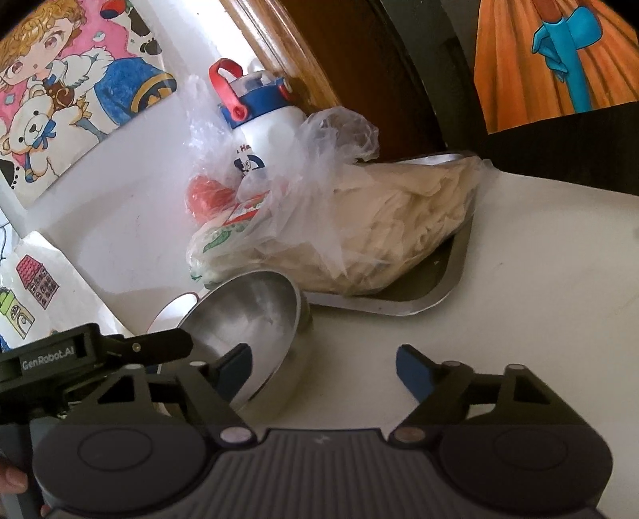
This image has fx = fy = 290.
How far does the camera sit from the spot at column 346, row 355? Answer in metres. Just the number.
0.191

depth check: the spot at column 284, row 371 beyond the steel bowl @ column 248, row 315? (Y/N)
N

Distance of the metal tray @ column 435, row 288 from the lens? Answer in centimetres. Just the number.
17.5

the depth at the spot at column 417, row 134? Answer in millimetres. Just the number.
458

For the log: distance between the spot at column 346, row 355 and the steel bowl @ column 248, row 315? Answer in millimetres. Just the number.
73

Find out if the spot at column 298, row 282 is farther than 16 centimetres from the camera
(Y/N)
Y

